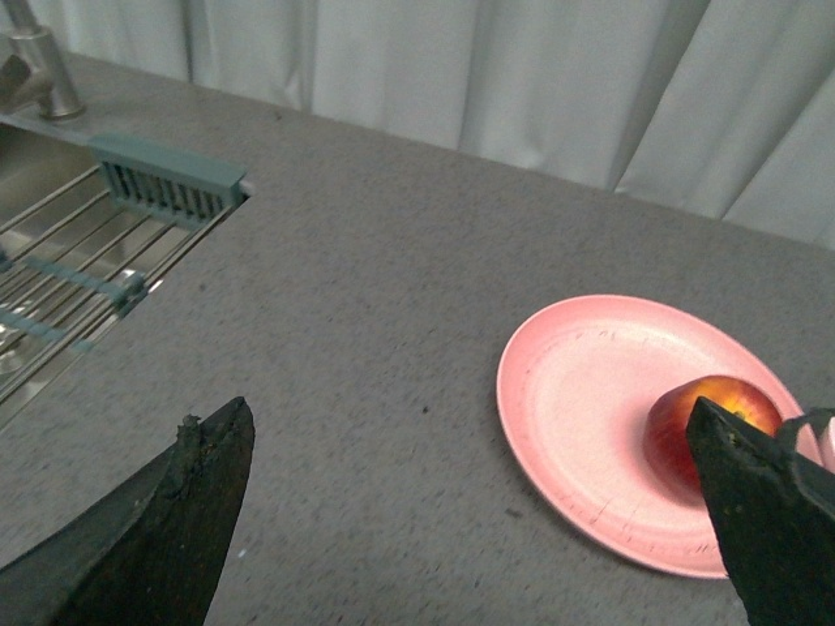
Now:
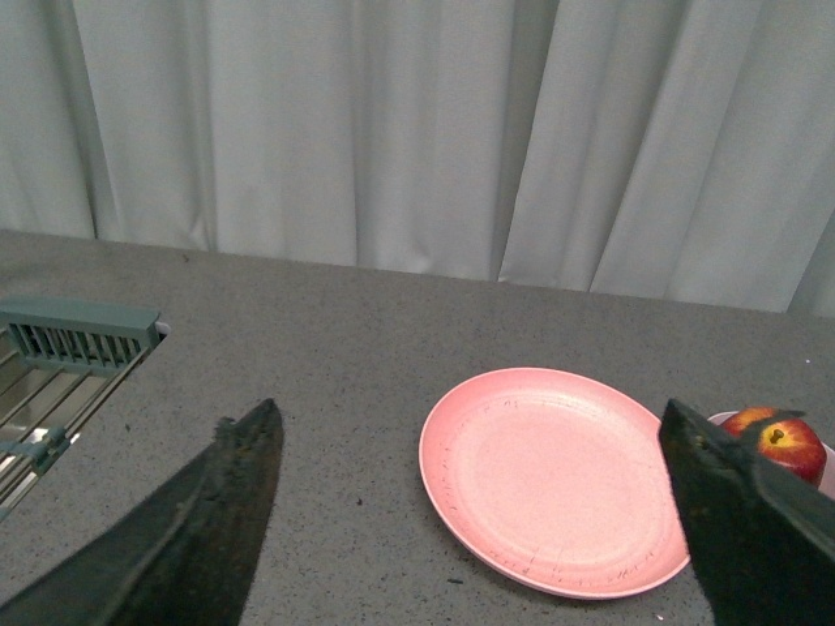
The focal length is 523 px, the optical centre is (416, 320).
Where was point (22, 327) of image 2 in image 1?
[114, 167]
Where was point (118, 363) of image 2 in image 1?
[201, 218]
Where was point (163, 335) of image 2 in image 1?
[247, 196]
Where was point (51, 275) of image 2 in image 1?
[144, 116]
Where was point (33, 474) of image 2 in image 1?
[114, 316]
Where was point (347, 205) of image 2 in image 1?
[460, 77]
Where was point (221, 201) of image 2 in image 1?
[321, 55]
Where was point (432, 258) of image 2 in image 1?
[544, 154]
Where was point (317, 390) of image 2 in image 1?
[397, 281]
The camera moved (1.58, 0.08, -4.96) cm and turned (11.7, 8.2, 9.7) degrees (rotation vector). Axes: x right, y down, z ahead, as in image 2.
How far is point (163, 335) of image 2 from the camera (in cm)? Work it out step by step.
Match in image 1: (247, 196)
Lens distortion: small
Without the rotation = (247, 196) rotated by (-11.7, -8.2, -9.7) degrees = (154, 338)
Parallax in x = 154 − 163 = -9 px, too small to triangulate
Estimated depth ≈ 62.5 cm
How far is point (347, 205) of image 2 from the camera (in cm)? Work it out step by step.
Match in image 1: (460, 77)
Lens distortion: small
Without the rotation = (460, 77) rotated by (-11.7, -8.2, -9.7) degrees = (354, 199)
Parallax in x = 354 − 347 = 7 px, too small to triangulate
Estimated depth ≈ 70.3 cm
